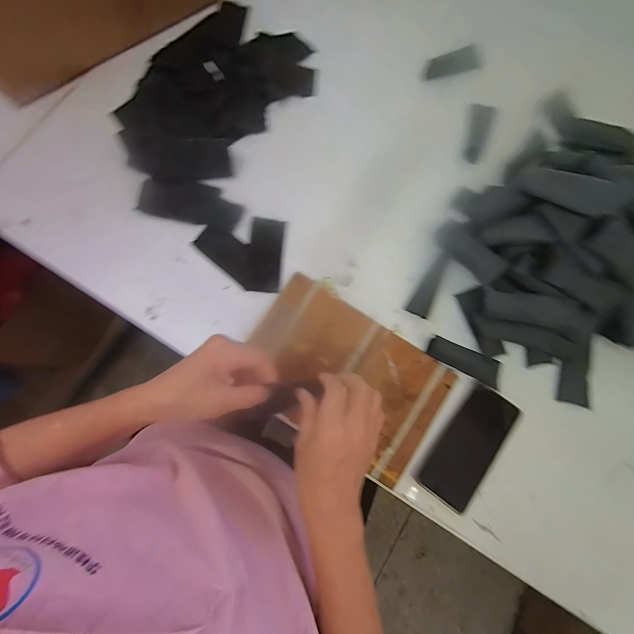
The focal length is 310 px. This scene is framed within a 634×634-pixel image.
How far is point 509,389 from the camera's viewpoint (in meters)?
0.428

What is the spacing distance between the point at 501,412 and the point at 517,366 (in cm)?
10.2

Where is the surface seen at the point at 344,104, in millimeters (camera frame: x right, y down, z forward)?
(47, -359, 520)

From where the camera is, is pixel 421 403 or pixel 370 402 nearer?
pixel 370 402

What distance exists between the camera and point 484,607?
41.06 inches

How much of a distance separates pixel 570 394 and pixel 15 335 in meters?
1.234

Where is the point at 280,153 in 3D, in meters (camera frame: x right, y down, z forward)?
(-0.059, -0.269, 0.506)

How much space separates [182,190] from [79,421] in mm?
356

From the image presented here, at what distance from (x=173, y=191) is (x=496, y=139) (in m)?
0.531

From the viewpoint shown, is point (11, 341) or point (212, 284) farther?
point (11, 341)

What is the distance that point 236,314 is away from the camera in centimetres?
45.1

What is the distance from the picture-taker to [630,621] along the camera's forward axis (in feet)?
1.266

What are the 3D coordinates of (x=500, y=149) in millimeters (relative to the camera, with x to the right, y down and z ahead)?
(302, -277, 509)

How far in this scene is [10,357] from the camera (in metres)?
0.859

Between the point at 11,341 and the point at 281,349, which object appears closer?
the point at 281,349

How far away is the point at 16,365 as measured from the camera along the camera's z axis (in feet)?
2.902

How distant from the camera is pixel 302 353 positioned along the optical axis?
1.405 ft

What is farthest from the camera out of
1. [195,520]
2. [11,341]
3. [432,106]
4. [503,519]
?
[11,341]

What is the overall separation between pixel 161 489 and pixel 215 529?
0.062 meters

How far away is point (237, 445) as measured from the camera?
1.278 feet

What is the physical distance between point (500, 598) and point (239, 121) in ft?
5.142

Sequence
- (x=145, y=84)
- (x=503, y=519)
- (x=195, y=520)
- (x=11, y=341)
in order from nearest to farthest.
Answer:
(x=195, y=520), (x=503, y=519), (x=145, y=84), (x=11, y=341)

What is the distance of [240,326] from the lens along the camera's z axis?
1.460 ft
